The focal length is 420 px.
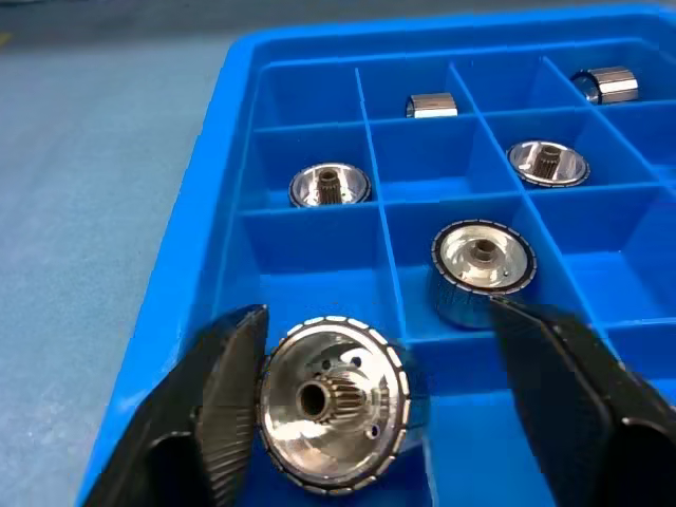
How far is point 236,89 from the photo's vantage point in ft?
0.60

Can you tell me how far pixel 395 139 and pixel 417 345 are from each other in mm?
116

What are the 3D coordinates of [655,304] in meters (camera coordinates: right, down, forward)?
(0.128, 0.019, 0.165)

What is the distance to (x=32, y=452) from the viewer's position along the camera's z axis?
0.463 feet

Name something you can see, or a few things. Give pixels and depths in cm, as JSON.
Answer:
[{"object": "roller", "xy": [333, 407], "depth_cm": 9.9}]

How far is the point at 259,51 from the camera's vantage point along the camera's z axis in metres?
0.21

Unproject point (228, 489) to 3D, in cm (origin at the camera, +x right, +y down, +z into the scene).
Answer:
(-1.9, 4.1, 7.2)

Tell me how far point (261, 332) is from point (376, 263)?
0.08 meters

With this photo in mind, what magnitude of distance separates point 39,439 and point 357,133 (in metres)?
0.17

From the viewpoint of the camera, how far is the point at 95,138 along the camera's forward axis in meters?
0.28

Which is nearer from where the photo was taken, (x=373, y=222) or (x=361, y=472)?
(x=361, y=472)

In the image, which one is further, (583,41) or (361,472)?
(583,41)

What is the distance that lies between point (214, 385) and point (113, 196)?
204 mm

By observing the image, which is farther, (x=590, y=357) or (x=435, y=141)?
(x=435, y=141)

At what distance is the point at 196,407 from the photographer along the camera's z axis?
0.213 ft

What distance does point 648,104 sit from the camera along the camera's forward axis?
0.625 ft

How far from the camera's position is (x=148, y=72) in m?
0.34

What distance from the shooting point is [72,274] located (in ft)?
0.65
